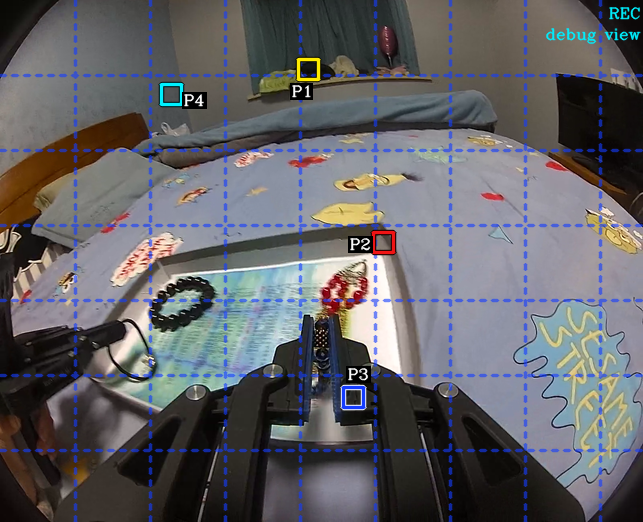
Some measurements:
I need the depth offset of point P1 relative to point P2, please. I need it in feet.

5.0

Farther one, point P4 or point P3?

point P4

